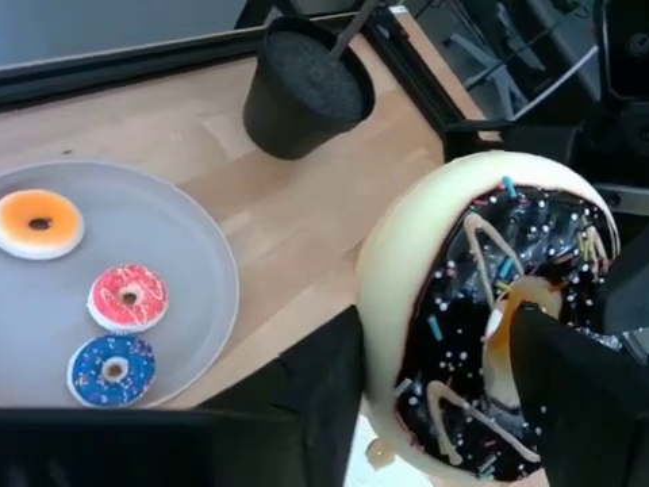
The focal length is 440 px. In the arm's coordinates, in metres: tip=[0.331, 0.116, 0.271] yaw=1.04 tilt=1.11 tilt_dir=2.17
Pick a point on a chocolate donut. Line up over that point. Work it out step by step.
Chocolate donut: at (495, 311)
Going straight down, the gripper lands at: (135, 458)
Error right in the image: about 0.003 m
Error up in the image: about -0.002 m
Image right, in the arm's axes = (cos(yaw), sin(yaw)) = (cos(1.04), sin(1.04)) = (0.506, 0.862)
Image up, in the arm's axes = (-sin(yaw), cos(yaw)) = (-0.862, 0.506)
Move = error right * image right + error up * image up = 0.003 * (0.506, 0.862) + (-0.002) * (-0.862, 0.506) = (0.003, 0.002) m
New position = tip + move = (0.331, 0.116) + (0.003, 0.002) = (0.334, 0.118) m
Length of the move = sqrt(0.003^2 + 0.002^2) = 0.004 m
Lined up to begin with (within 0.02 m)? 0.004 < 0.02, so yes
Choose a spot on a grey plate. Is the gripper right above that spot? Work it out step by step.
Grey plate: at (210, 292)
Going straight down, the gripper lands at: (135, 458)
Error right in the image: about 0.017 m
Error up in the image: about 0.123 m
Image right, in the arm's axes = (cos(yaw), sin(yaw)) = (cos(1.04), sin(1.04)) = (0.506, 0.862)
Image up, in the arm's axes = (-sin(yaw), cos(yaw)) = (-0.862, 0.506)
Move = error right * image right + error up * image up = 0.017 * (0.506, 0.862) + 0.123 * (-0.862, 0.506) = (-0.097, 0.077) m
New position = tip + move = (0.331, 0.116) + (-0.097, 0.077) = (0.234, 0.193) m
Length of the move = sqrt((-0.097)^2 + 0.077^2) = 0.124 m
Lined up (within 0.02 m)? 0.124 >= 0.02, so no
